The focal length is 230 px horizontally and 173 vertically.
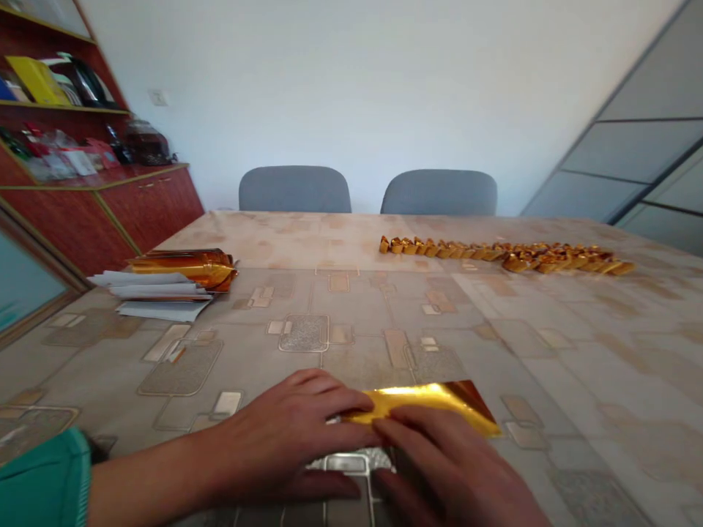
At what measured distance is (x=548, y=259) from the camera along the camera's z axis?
0.534 meters

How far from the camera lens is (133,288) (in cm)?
30.2

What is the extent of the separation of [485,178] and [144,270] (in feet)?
3.428

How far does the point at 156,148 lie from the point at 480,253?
1.817 m

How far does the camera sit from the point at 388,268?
0.493 m

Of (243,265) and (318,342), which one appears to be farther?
(243,265)

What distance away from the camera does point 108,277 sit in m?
0.295

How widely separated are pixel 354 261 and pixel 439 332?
24.2 cm

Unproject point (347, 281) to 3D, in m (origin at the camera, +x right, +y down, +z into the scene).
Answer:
(-0.010, 0.045, 0.441)

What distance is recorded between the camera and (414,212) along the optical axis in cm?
83.4

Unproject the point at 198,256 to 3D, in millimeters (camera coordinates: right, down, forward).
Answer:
(-273, -16, 384)

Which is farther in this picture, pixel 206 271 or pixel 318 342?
pixel 206 271

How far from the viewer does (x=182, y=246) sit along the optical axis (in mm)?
503

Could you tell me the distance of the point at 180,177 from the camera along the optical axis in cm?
137.6

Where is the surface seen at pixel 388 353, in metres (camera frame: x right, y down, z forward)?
(0.047, 0.154, 0.307)

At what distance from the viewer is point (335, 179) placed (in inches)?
32.70

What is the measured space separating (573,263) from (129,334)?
827mm

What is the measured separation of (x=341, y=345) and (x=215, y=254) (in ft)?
0.975

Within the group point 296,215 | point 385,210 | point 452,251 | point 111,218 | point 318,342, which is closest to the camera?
point 318,342

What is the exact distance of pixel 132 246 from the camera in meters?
1.064

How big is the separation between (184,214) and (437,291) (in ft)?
5.712

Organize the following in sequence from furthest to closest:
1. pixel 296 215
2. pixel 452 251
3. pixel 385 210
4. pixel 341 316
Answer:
1. pixel 385 210
2. pixel 296 215
3. pixel 452 251
4. pixel 341 316

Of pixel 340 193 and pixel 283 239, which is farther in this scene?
pixel 340 193
